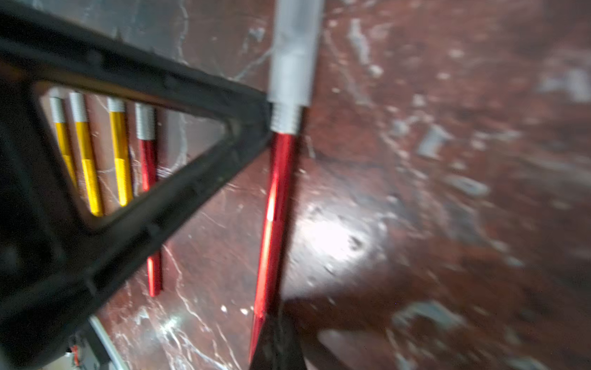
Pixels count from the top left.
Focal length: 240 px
**I want to know how far the knife seen at x=274, y=209 is from the camera. In cm, please. Tell me briefly.**
It's roughly 8.5 cm from the lens.

**At what distance from the camera does the spot at x=370, y=181 appear? In cm, please. Tell me briefly.**
Somewhere near 7.1 cm.

**I'd like the distance from the camera to the spot at x=170, y=33. In cm, please. Tell me briefly.**
Roughly 10.7 cm.

**The spot at x=227, y=181 is how far from the camera? In cm, please. Tell me briefly.**
That's 7.1 cm.

**Ranking the spot at x=114, y=26 and the spot at x=367, y=112 by distance from the camera, which comes out farther? Tell me briefly.**
The spot at x=114, y=26 sits farther back.

